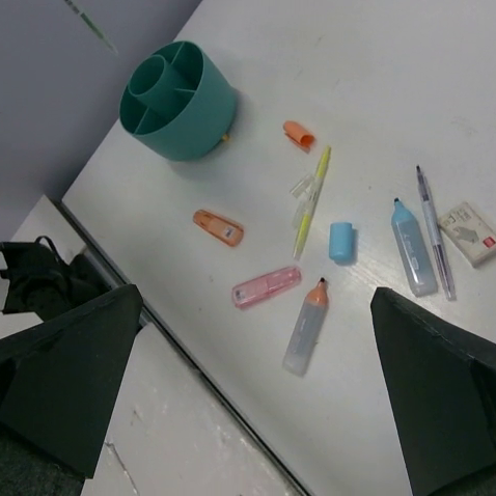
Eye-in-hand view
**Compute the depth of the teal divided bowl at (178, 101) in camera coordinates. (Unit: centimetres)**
53.3

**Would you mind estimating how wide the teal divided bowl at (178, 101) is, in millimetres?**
145

